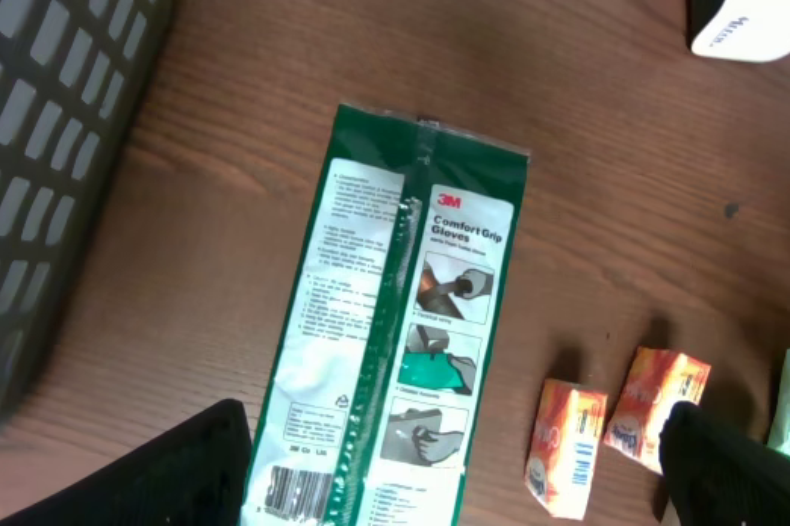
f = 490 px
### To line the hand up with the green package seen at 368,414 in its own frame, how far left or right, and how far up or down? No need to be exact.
5cm left and 15cm down

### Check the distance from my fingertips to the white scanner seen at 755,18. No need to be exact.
40cm

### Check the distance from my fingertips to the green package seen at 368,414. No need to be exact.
23cm

